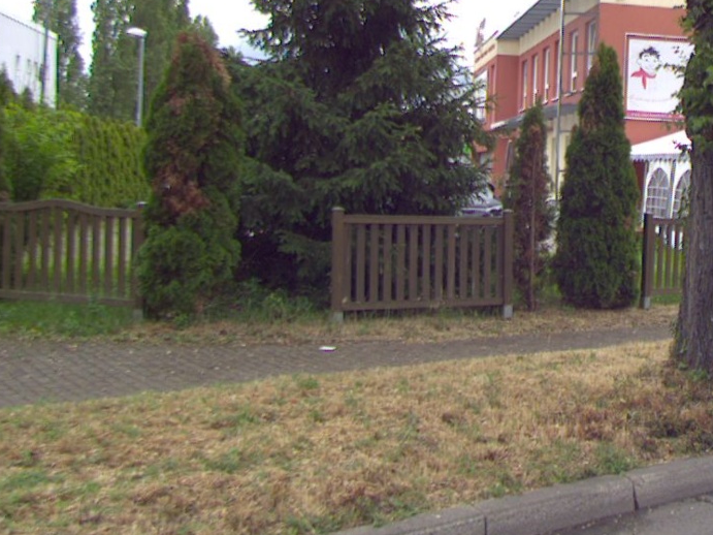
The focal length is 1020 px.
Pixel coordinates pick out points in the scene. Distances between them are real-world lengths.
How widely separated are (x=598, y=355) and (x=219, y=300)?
15.3 feet

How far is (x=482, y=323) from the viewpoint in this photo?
34.2 ft

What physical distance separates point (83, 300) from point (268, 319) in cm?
185

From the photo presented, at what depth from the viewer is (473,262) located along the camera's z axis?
1100cm

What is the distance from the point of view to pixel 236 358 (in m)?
8.64

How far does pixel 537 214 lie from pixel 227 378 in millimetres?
4906

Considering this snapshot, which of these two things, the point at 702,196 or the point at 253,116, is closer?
the point at 702,196

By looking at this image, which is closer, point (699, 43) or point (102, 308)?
point (699, 43)

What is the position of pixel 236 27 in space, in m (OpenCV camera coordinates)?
(-1.41, -2.81, 12.88)

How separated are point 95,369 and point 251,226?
11.4 feet

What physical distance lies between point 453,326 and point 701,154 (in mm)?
4268

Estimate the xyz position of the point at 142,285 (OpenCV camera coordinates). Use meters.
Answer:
(-1.90, 0.15, 9.98)

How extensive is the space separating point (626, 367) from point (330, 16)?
6.36m

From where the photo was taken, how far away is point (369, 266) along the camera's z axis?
10557mm

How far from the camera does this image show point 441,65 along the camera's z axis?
1125 centimetres

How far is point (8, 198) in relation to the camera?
38.7ft

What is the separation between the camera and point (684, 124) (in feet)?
19.9

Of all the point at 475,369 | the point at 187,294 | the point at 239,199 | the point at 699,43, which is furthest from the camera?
the point at 239,199

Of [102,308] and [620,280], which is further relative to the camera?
[620,280]

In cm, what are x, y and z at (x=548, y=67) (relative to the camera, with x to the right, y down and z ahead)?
(641, -645, 3363)

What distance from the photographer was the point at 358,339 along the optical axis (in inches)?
381

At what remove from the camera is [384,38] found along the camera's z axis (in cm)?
1224

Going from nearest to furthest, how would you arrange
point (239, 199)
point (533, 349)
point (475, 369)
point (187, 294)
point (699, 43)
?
point (699, 43) < point (475, 369) < point (533, 349) < point (187, 294) < point (239, 199)
